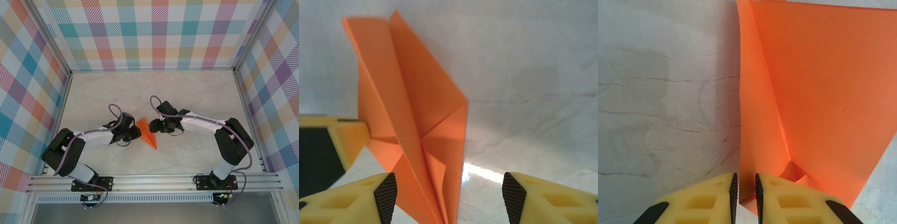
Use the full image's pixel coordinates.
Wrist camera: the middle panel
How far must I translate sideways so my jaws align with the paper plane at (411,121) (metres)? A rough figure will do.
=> Left 0.03 meters.
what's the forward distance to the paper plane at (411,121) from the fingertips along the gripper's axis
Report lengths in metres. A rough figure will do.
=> Approximately 0.06 meters.
